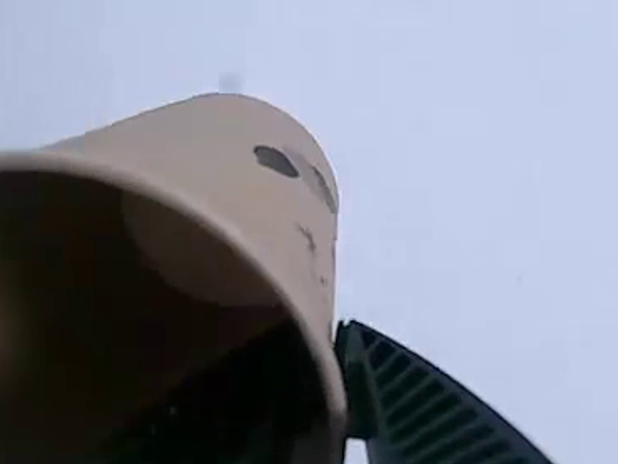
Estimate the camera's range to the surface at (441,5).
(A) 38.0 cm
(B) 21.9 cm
(A)
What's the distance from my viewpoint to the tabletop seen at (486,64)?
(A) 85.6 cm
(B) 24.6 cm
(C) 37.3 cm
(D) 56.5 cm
(C)
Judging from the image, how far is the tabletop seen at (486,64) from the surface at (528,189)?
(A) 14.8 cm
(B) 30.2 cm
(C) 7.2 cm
(C)
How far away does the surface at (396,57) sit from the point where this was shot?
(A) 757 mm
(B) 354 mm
(B)
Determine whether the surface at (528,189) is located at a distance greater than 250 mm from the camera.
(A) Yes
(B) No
(A)
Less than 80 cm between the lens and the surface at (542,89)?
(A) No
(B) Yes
(B)
